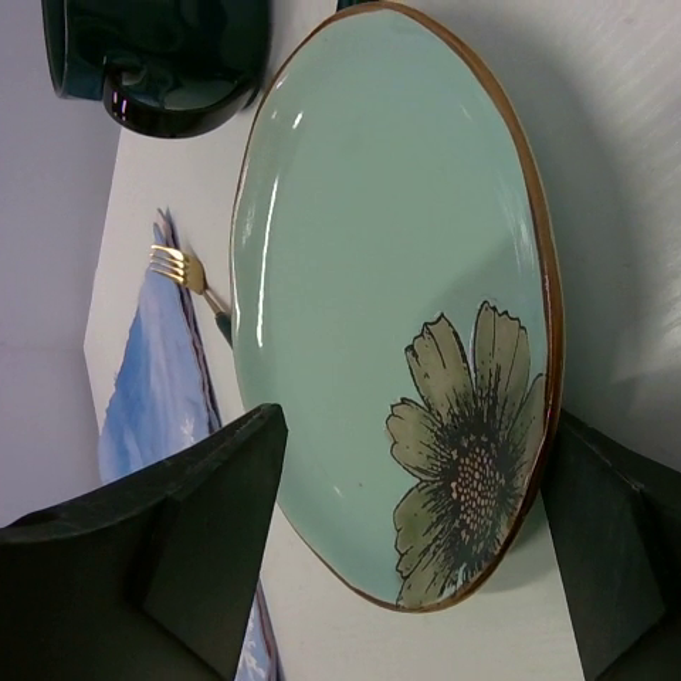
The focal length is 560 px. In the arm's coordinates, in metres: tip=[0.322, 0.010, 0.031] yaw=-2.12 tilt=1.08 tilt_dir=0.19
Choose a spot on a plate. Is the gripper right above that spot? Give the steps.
Plate: pixel (399, 311)
Where the gripper would land: (470, 402)
Error right in the picture ≈ -0.041 m
Error up in the picture ≈ 0.023 m
Picture right, in the arm's axes = (cos(yaw), sin(yaw)) = (cos(-2.12), sin(-2.12)) = (-0.522, -0.853)
Picture up, in the arm's axes = (-sin(yaw), cos(yaw)) = (0.853, -0.522)
Move = error right × picture right + error up × picture up = -0.041 × (-0.522, -0.853) + 0.023 × (0.853, -0.522) = (0.041, 0.023) m
Goal = tip + move = (0.322, 0.010) + (0.041, 0.023) = (0.363, 0.033) m
Length of the move = √(0.041² + 0.023²) = 0.047 m
Lined up (within 0.02 m)? 0.047 ≥ 0.02, so no
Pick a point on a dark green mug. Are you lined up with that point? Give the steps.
Dark green mug: pixel (175, 67)
Where the gripper would land: (470, 402)
Error right in the picture ≈ -0.154 m
Error up in the picture ≈ 0.126 m
Picture right, in the arm's axes = (cos(yaw), sin(yaw)) = (cos(-2.12), sin(-2.12)) = (-0.522, -0.853)
Picture up, in the arm's axes = (-sin(yaw), cos(yaw)) = (0.853, -0.522)
Move = error right × picture right + error up × picture up = -0.154 × (-0.522, -0.853) + 0.126 × (0.853, -0.522) = (0.188, 0.066) m
Goal = tip + move = (0.322, 0.010) + (0.188, 0.066) = (0.510, 0.076) m
Length of the move = √(0.188² + 0.066²) = 0.199 m
Lined up (within 0.02 m)? 0.199 ≥ 0.02, so no
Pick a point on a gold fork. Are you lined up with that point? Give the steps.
Gold fork: pixel (178, 266)
Where the gripper would land: (470, 402)
Error right in the picture ≈ -0.300 m
Error up in the picture ≈ 0.037 m
Picture right, in the arm's axes = (cos(yaw), sin(yaw)) = (cos(-2.12), sin(-2.12)) = (-0.522, -0.853)
Picture up, in the arm's axes = (-sin(yaw), cos(yaw)) = (0.853, -0.522)
Move = error right × picture right + error up × picture up = -0.300 × (-0.522, -0.853) + 0.037 × (0.853, -0.522) = (0.188, 0.237) m
Goal = tip + move = (0.322, 0.010) + (0.188, 0.237) = (0.510, 0.247) m
Length of the move = √(0.188² + 0.237²) = 0.303 m
Lined up (within 0.02 m)? 0.303 ≥ 0.02, so no
